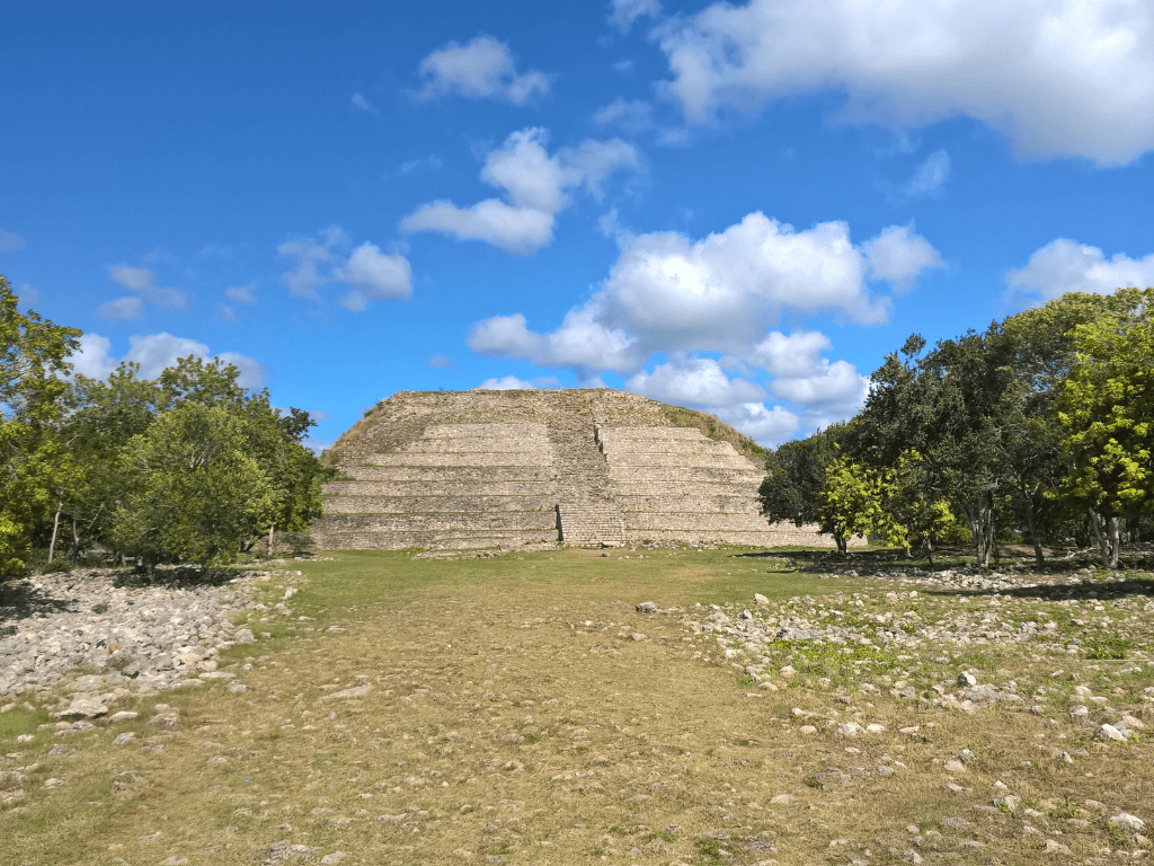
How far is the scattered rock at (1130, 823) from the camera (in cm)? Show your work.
Opposite edges: (1110, 817), (1146, 829)
True span ≈ 36.4 cm
Span in pixels = √((1146 − 1110)² + (829 − 817)²) = 38 px
Focal length ≈ 670 px
Distance = focal length × true span / span in pixels = 670 × 36.4 / 38 = 641.8 cm
